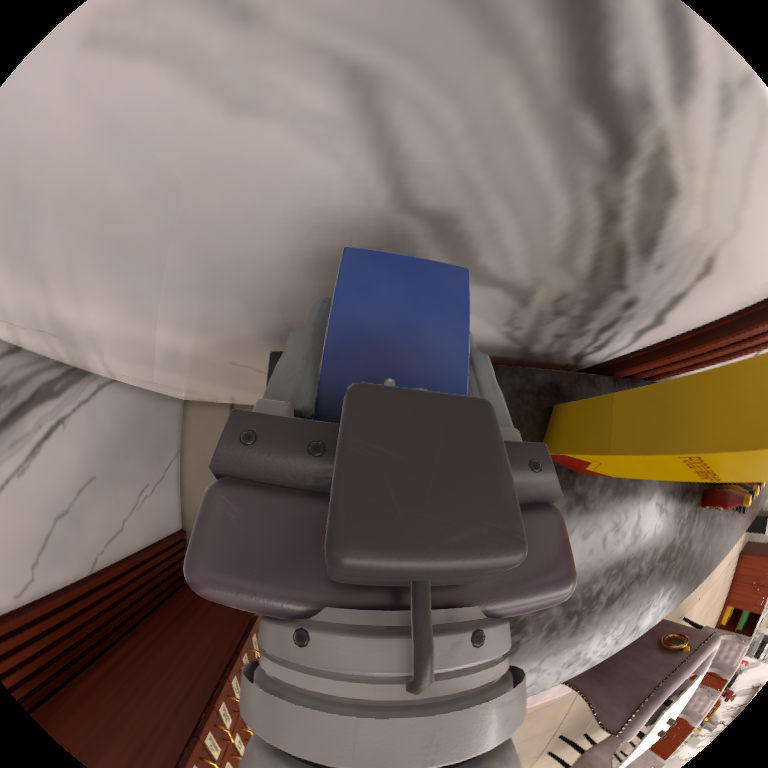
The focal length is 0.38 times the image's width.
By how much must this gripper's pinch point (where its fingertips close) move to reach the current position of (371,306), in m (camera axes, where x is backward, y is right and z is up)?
(0.050, -0.007, -0.002)

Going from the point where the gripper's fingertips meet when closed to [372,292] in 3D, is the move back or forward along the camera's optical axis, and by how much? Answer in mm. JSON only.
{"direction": "back", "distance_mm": 49}

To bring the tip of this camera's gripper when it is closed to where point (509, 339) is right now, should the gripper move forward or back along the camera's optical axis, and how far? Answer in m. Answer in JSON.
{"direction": "forward", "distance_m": 0.129}

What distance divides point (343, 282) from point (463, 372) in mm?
56

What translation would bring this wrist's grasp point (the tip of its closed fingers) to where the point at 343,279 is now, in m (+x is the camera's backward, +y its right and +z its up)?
(0.049, -0.018, 0.010)

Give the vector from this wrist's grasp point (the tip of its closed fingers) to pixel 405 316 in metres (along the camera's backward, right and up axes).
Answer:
(0.049, 0.005, -0.005)

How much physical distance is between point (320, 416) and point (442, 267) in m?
0.076

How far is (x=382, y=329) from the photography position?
104 mm

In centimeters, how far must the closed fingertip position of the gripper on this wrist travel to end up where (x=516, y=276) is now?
9.3

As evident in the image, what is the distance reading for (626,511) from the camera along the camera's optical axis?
28.9 cm

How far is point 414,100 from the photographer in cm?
6.2

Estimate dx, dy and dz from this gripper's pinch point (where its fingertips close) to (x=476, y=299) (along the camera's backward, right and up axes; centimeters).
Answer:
(-5.0, 6.6, 3.3)

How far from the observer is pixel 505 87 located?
0.051 metres

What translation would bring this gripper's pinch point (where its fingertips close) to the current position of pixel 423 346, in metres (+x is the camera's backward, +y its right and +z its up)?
(0.051, 0.011, -0.016)

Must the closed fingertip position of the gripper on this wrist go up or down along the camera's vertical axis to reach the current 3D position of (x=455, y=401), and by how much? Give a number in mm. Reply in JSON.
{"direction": "down", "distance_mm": 34}

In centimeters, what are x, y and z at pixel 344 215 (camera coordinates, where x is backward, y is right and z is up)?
(-12.4, -1.9, 8.1)

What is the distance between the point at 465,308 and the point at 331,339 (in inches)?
2.10

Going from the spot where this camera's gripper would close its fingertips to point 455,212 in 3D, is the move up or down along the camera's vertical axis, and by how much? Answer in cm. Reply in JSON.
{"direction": "up", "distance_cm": 5.0}

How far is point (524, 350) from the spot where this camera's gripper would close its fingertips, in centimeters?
22.9

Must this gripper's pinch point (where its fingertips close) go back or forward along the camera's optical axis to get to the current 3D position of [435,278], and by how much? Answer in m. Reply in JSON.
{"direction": "back", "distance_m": 0.045}
